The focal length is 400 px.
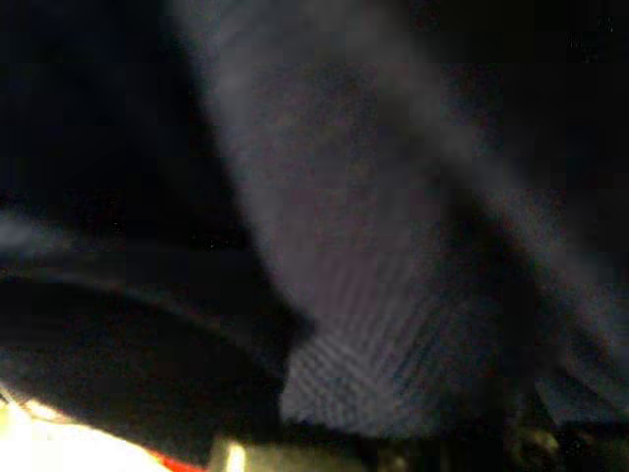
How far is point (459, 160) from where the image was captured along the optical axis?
0.073m

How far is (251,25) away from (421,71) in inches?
1.31

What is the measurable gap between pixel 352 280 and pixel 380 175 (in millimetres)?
20

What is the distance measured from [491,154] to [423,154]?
0.041 feet

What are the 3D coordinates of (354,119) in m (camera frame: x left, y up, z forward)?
(-0.007, 0.020, 0.072)

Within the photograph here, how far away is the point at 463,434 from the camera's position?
0.246ft

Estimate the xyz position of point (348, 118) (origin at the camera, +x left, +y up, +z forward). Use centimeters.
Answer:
(-0.6, 2.0, 7.2)

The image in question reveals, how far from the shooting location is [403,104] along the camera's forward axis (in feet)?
0.237

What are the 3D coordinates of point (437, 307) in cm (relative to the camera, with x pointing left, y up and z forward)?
(-2.3, -1.4, 7.3)

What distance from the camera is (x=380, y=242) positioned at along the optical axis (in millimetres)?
73

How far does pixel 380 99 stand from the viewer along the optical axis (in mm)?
72

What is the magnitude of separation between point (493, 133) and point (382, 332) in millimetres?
42

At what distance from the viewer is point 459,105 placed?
8.4cm

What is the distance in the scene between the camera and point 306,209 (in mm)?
76

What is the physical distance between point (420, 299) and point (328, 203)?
0.024 meters

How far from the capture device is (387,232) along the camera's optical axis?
0.239 feet

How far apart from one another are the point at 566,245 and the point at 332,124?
1.90 inches

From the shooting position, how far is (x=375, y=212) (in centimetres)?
7.3
